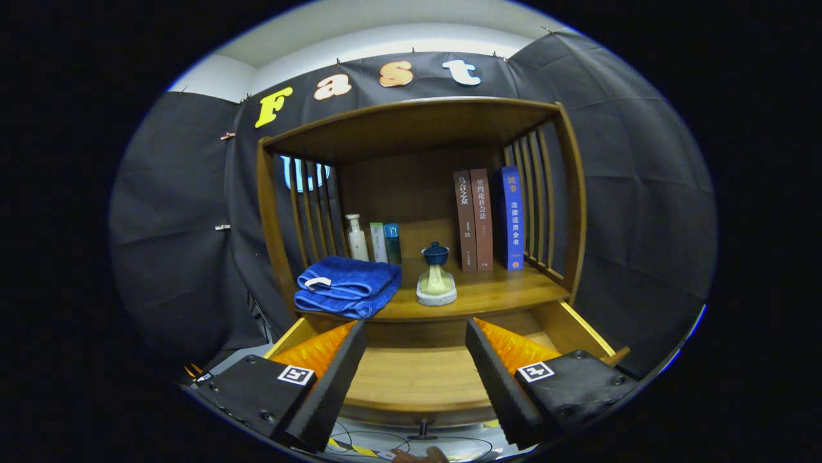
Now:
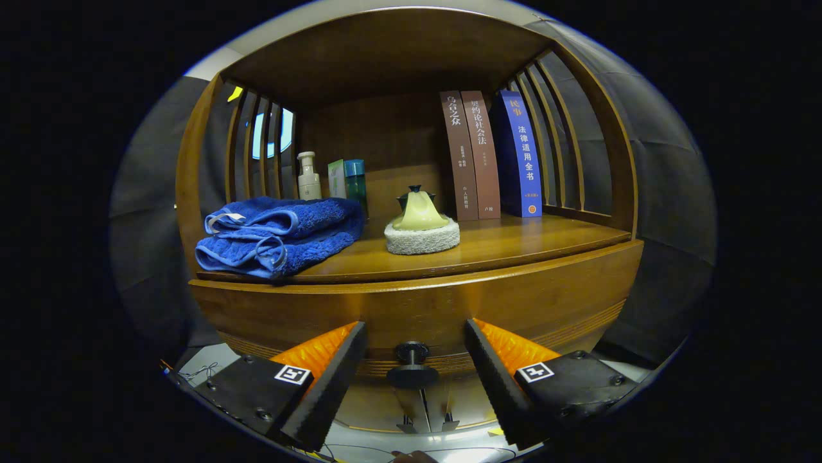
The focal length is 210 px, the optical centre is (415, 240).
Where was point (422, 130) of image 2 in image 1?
[441, 187]
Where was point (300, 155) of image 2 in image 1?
[349, 217]
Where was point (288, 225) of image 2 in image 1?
[366, 292]
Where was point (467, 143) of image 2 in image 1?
[472, 218]
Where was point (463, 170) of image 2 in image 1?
[468, 239]
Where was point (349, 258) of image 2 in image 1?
[397, 306]
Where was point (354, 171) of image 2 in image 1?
[391, 234]
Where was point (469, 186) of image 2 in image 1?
[471, 249]
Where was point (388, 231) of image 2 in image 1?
[418, 293]
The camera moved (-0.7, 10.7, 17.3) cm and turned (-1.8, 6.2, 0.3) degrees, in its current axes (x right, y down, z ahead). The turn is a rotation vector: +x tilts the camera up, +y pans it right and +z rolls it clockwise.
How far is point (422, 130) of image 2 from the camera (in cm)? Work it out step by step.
In image 1: (441, 187)
Lens distortion: too large to triangulate
Depth by eye ≈ 44.1 cm
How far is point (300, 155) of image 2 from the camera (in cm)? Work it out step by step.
In image 1: (349, 217)
Lens distortion: too large to triangulate
Depth by eye ≈ 34.2 cm
